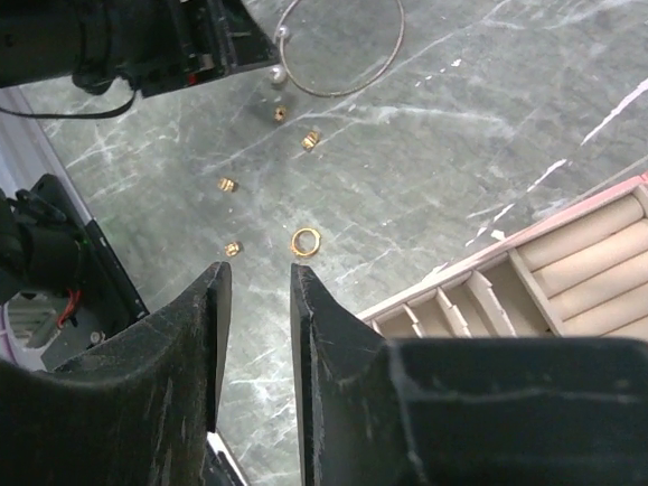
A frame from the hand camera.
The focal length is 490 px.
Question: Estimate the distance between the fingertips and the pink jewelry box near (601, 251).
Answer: about 18.6 cm

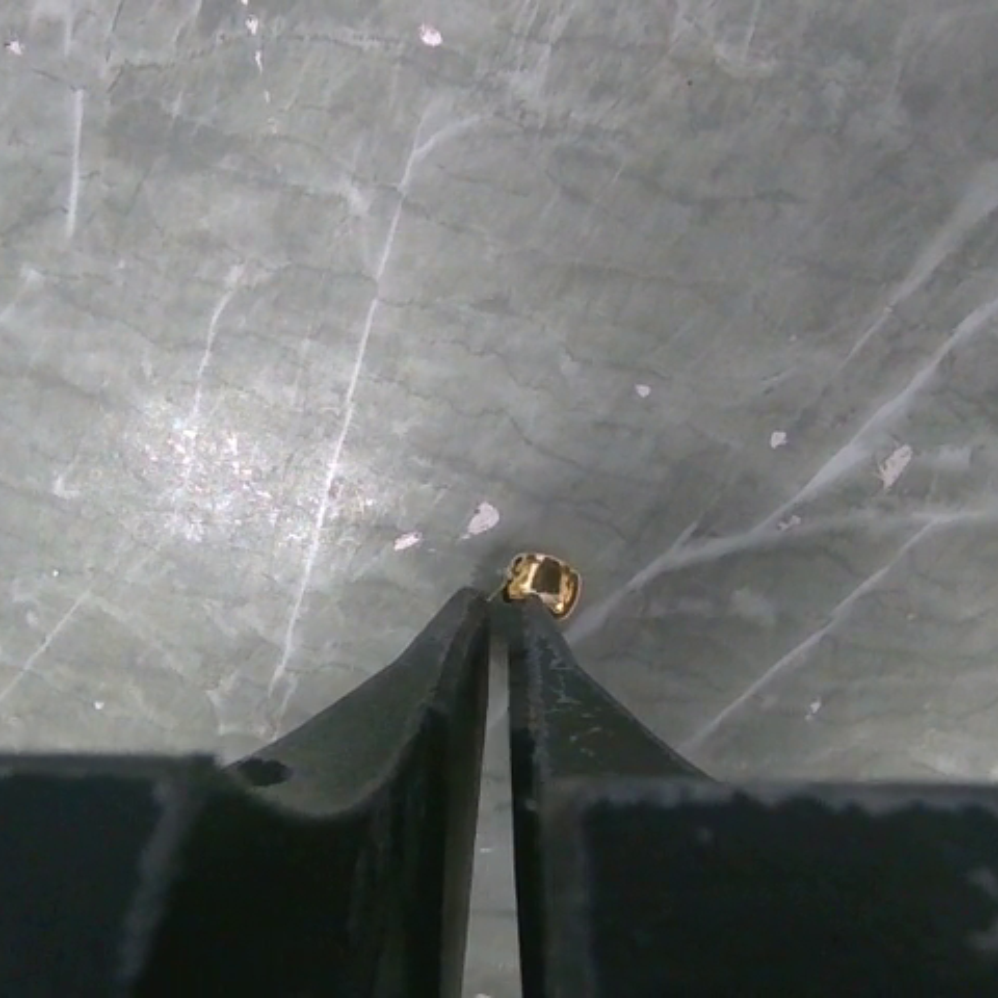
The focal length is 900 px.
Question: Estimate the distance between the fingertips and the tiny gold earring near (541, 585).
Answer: about 0.8 cm

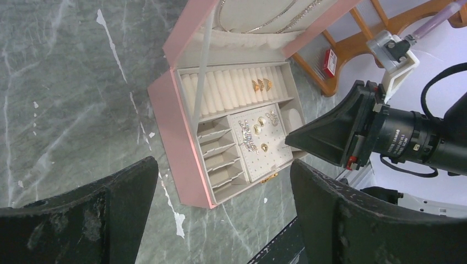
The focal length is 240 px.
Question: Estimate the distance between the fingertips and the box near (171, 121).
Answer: about 16.9 cm

